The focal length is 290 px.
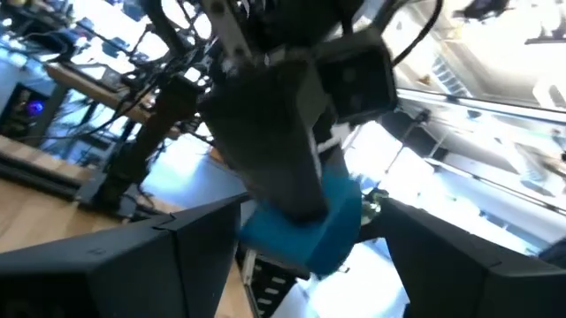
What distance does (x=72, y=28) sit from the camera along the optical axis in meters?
3.29

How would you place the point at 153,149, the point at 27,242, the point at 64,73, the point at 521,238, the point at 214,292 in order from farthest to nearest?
the point at 521,238
the point at 64,73
the point at 153,149
the point at 27,242
the point at 214,292

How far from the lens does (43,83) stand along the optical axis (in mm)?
2524

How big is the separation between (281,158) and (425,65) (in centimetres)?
404.1

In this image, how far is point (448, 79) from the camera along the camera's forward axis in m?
3.54

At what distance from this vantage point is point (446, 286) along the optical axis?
0.231ft

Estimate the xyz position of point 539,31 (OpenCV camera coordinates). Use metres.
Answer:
(1.920, -0.994, 2.153)

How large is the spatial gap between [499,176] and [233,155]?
5.54 m

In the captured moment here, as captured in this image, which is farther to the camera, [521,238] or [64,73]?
[521,238]

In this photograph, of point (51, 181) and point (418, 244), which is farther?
point (51, 181)

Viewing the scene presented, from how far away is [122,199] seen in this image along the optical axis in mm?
694

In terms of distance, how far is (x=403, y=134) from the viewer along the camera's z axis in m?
4.90

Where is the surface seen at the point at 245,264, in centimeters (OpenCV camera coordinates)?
(-11.0, 27.8, 77.6)

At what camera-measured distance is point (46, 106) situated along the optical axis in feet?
5.63

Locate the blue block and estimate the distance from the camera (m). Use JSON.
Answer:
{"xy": [304, 227], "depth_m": 0.099}

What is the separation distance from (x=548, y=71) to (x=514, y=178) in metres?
2.33

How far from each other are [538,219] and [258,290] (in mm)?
4902

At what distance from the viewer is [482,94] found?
363.3cm
